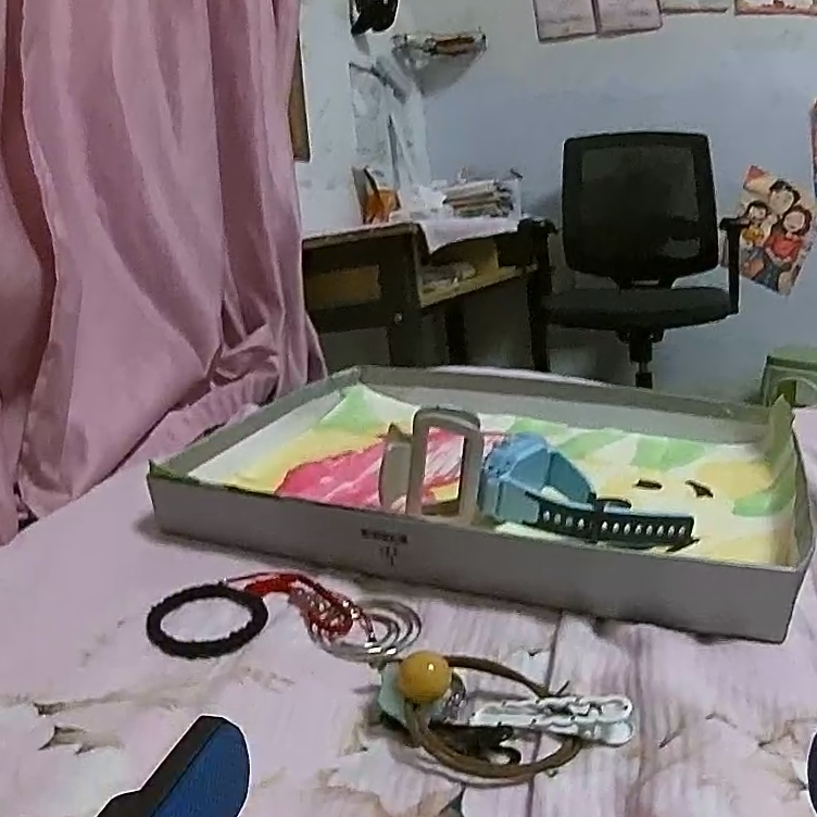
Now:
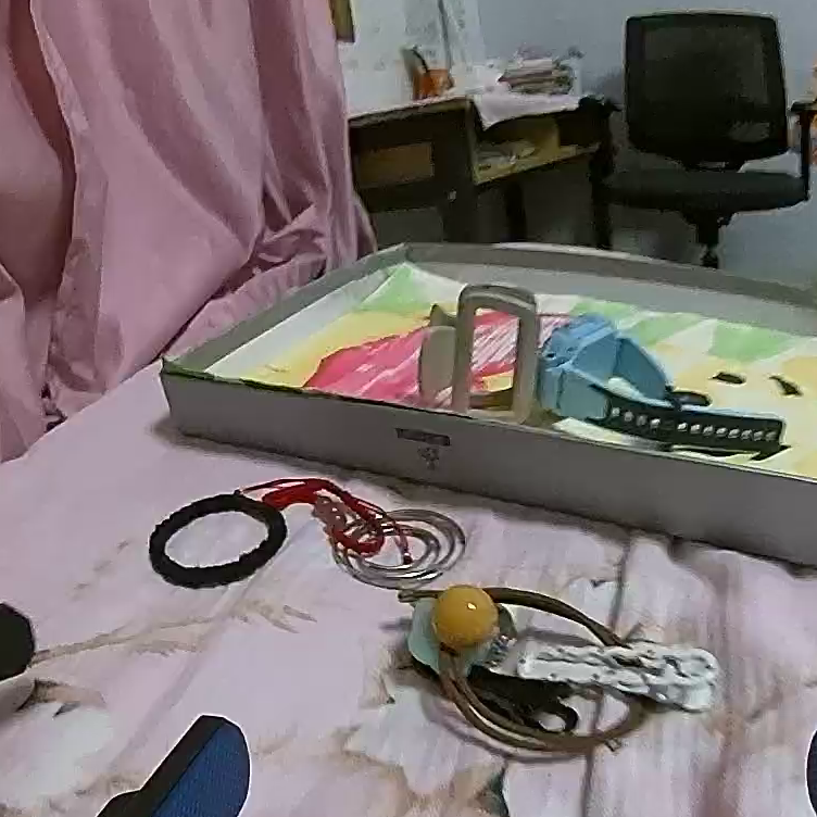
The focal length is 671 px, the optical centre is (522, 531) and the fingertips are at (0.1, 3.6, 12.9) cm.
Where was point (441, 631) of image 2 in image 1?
[406, 687]
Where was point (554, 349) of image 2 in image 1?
[494, 463]
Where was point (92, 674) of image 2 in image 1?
[106, 722]
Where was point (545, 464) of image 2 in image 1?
[488, 558]
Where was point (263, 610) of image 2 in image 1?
[253, 675]
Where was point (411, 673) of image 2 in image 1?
[380, 726]
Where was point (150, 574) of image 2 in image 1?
[149, 646]
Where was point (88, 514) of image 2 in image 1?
[84, 595]
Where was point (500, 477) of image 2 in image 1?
[449, 570]
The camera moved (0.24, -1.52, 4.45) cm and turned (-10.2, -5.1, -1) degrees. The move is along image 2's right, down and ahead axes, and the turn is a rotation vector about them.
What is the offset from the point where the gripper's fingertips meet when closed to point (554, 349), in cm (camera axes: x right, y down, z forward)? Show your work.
Match in image 1: (494, 463)
Lens distortion: too large to triangulate
Depth by eye ≈ 28.3 cm
Right of the camera ≈ 1.4 cm
Down from the camera ≈ -7.9 cm
Offset = (right, down, depth) − fingertips = (1.4, -7.9, 28.3) − (0.1, 3.6, 12.9) = (1.3, -11.5, 15.4) cm
Would closing now pinch that exact spot? no
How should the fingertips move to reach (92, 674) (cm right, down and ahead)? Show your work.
Match in image 1: (106, 722)
Lens distortion: large, but it has little effect on this depth
Without the rotation = (106, 722) rotated by (10.2, 5.1, 1) degrees = (194, 586)
Parallax in x = 194 − 92 = 102 px
Pixels from centre = 194 − 522 = -328 px
Depth = (focal length × move right − pixels from centre × move ahead) / parallax = (671 × 0.24 − (-328) × 4.45) / 102 = (161.04 − (-1459.6)) / 102 = 1620.64 / 102 = 15.9 cm
Right of the camera ≈ -12.2 cm
Down from the camera ≈ 4.1 cm
Offset = (right, down, depth) − fingertips = (-12.2, 4.1, 15.9) − (0.1, 3.6, 12.9) = (-12.3, 0.5, 3.0) cm
Would closing now pinch that exact spot? no
